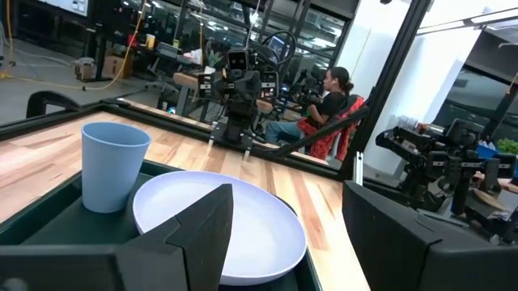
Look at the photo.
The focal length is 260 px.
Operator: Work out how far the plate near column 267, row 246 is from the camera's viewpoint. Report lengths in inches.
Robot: Maybe 15.4 inches.
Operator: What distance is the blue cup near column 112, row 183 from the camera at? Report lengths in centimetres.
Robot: Depth: 32.6 centimetres.
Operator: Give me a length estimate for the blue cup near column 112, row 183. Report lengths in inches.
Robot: Estimated 4.7 inches.
